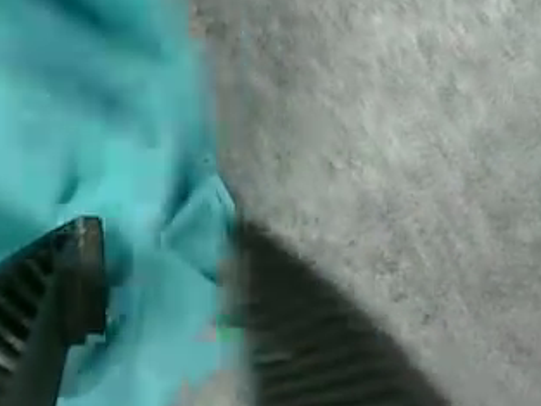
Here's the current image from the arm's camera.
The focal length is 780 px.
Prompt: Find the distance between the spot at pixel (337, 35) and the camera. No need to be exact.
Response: roughly 18cm

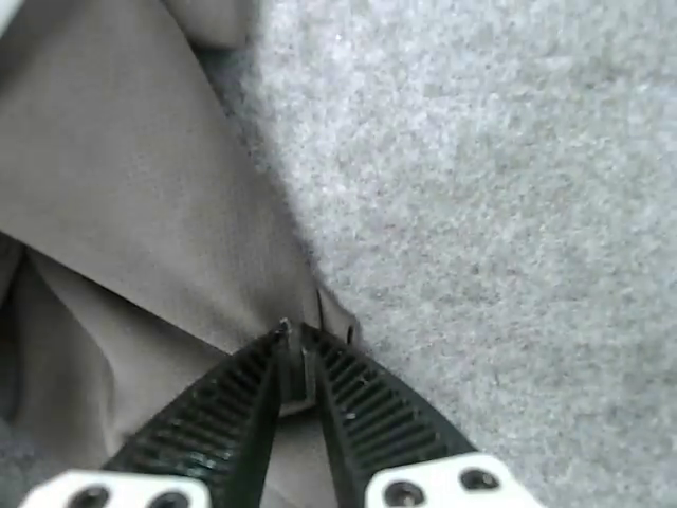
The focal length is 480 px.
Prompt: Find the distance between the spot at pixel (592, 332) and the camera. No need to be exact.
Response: roughly 12cm

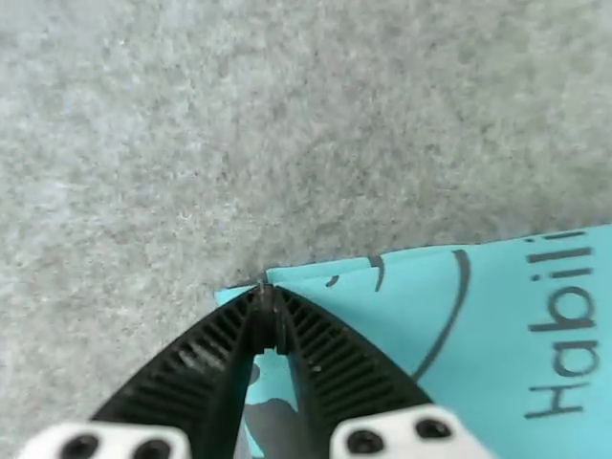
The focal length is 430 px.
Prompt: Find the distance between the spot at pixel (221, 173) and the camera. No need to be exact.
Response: roughly 14cm

